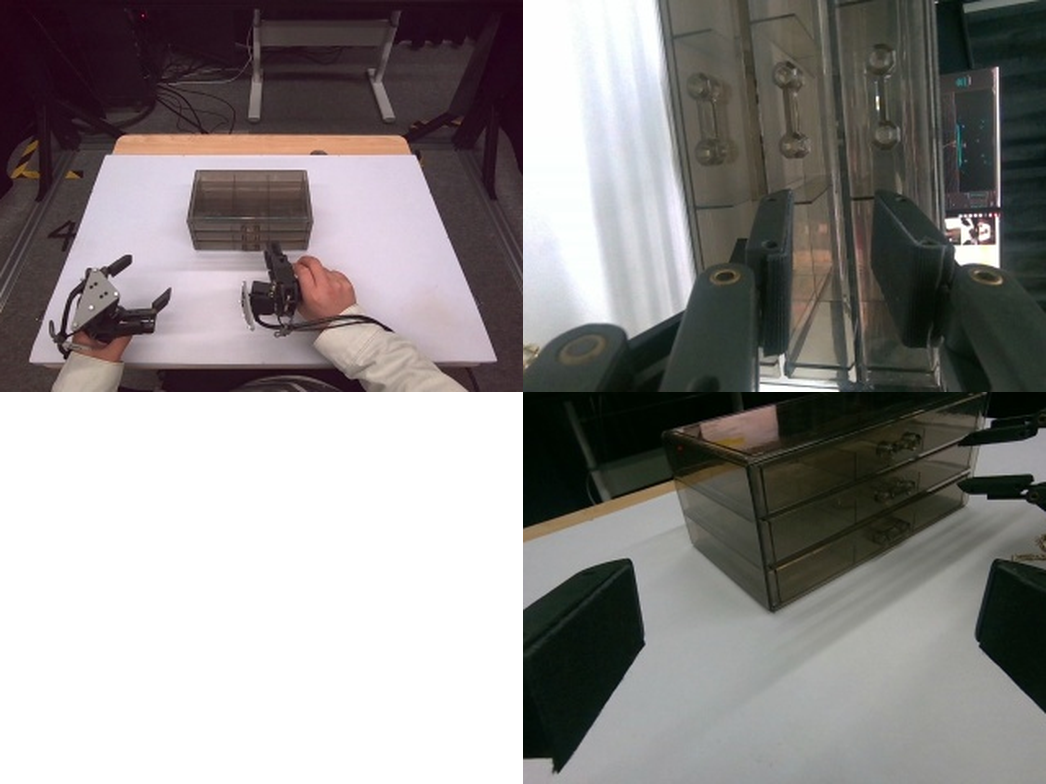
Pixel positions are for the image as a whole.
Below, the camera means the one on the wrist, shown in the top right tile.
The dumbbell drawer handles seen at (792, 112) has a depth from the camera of 139 mm.
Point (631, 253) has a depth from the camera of 128 mm.
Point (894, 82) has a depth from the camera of 127 mm.
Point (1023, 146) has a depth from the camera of 1289 mm.
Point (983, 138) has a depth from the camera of 1301 mm.
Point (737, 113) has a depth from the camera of 145 mm.
